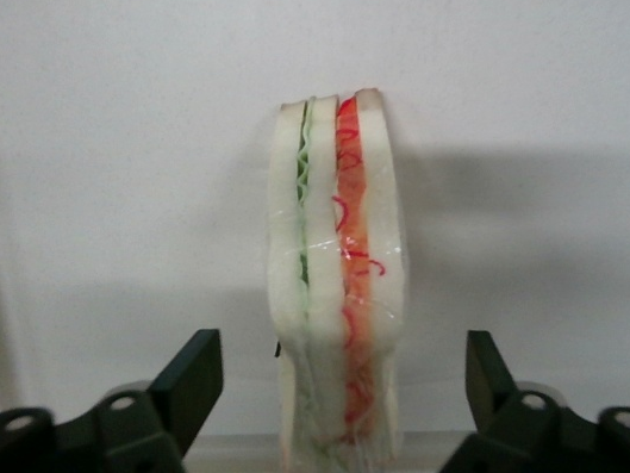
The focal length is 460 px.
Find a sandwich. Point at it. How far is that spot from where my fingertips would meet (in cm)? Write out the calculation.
Where the fingertips would meet: at (347, 341), depth ≈ 16.3 cm
Sandwich: at (337, 282), depth ≈ 14.5 cm
Forward = object depth − fingertip depth = 14.5 − 16.3 = -1.8 cm
Right of the fingertips ≈ -0.2 cm
Down from the fingertips ≈ -2.4 cm
Distance = √(forward² + right² + down²) = √((-1.8)² + (-0.2)² + (-2.4)²) = 3.0 cm
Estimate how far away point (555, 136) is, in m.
0.220
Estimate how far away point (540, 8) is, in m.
0.206
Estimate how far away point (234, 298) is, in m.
0.237
